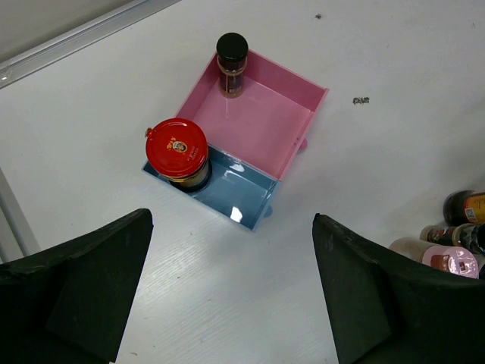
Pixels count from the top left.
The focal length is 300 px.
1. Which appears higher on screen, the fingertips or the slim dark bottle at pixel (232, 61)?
The slim dark bottle at pixel (232, 61).
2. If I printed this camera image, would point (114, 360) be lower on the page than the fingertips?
Yes.
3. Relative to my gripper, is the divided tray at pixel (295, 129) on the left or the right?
Right.
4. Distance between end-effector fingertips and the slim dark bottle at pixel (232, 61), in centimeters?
28.6cm.
